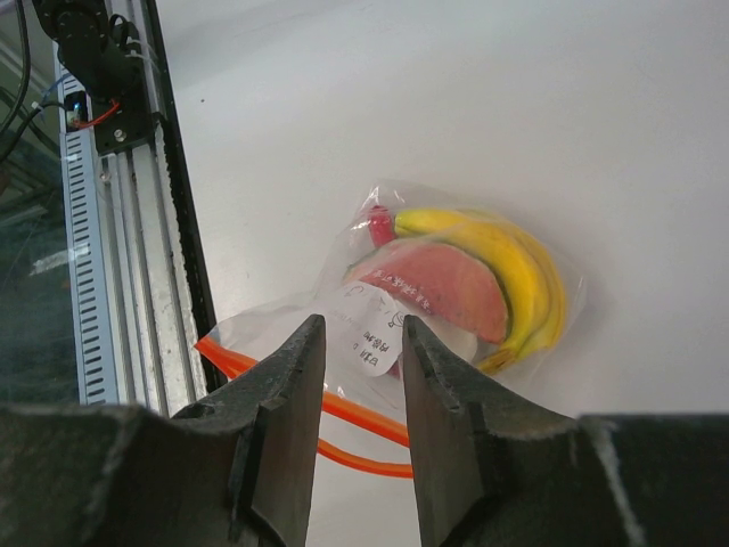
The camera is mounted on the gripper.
Q1. If the banana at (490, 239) stays put and the orange zip strip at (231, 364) is nudged so they touch, which way is the orange zip strip nudged, right or left, as the camera sees it?
1) right
2) left
A1. 1) right

Q2. Which gripper side, right or left, should face away from the orange zip strip for a sideways push, as the camera sees it?
1) right
2) left
A2. 1) right

Q3. Where should a robot be, right or left of the banana, to push it away from the side edge of the picture it's nearest?
1) left
2) right
A3. 2) right

